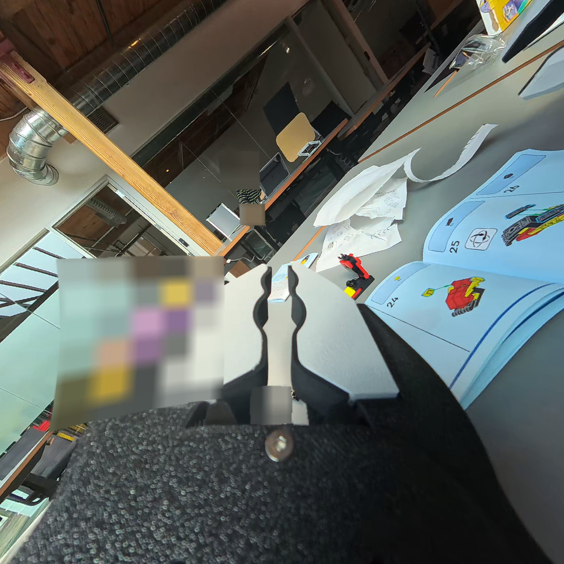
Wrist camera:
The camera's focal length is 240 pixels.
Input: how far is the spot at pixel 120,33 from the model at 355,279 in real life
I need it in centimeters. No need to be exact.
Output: Somewhere around 483 cm.
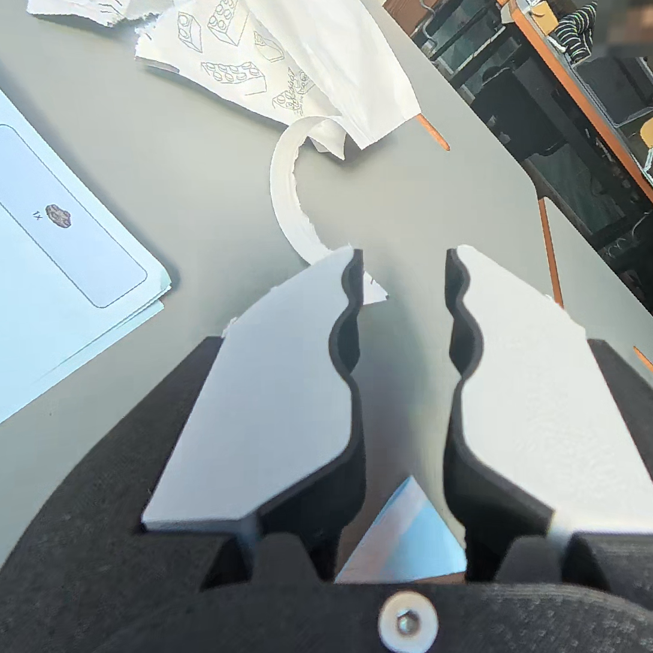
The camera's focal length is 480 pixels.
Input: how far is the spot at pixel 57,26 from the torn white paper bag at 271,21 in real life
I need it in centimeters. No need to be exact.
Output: Somewhere around 8 cm.
